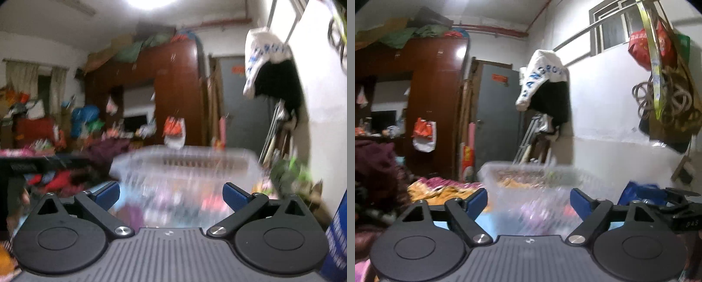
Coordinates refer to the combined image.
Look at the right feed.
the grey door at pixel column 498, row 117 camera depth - 2.67 m
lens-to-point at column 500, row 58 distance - 2.65 m
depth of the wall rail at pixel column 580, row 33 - 0.97 m
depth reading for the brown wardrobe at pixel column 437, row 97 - 1.96 m
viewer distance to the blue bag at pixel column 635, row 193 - 0.68 m
